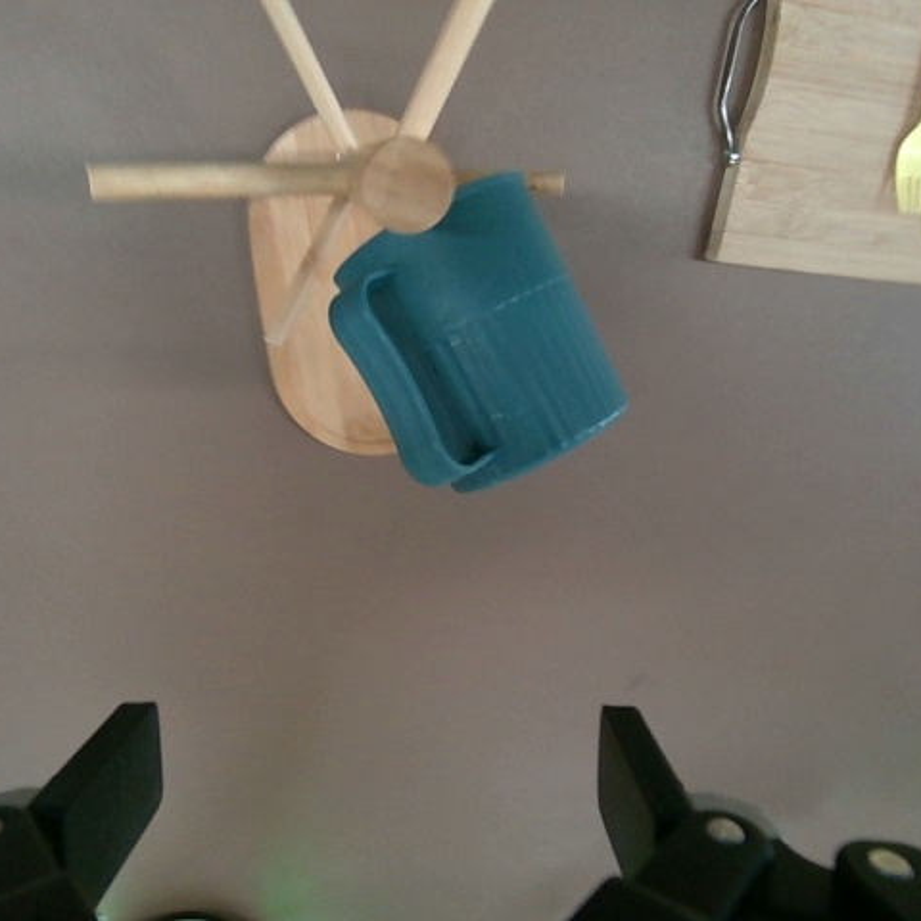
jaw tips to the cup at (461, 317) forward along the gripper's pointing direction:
94 mm.
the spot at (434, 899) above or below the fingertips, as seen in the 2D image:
Below.
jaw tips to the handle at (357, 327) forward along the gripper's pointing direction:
84 mm.
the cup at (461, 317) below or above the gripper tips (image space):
Above.
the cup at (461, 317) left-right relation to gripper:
Right.
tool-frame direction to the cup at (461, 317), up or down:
Up.
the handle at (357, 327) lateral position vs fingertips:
Left 12 mm.
